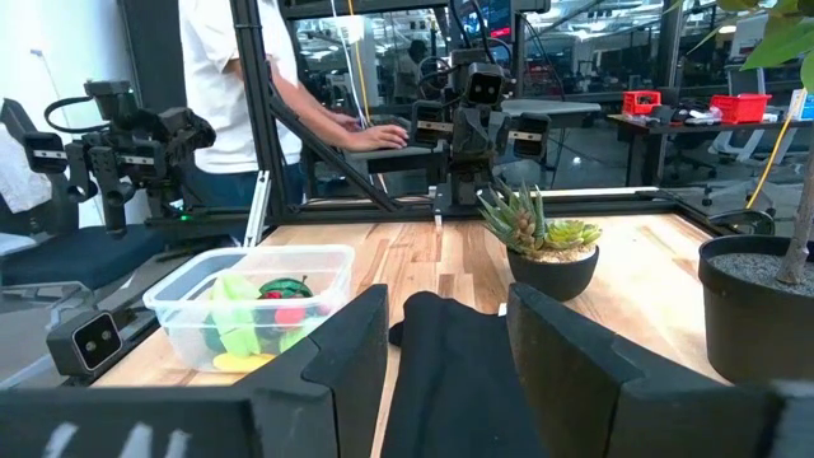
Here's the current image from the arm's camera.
Input: How far must you still advance to be level with the container at x=182, y=304? Answer in cm. Reply in plain English.
Output: Still 19.7 cm.
Input: Left or right of the gripper: the black cloth at x=459, y=409? Reply in plain English.
Output: Right, I think.
Input: What's the left-right and up-down distance between where the gripper is pointing and the container at x=182, y=304? Answer in cm. Reply in plain English.
Output: Roughly 20.2 cm left and 12.0 cm down.
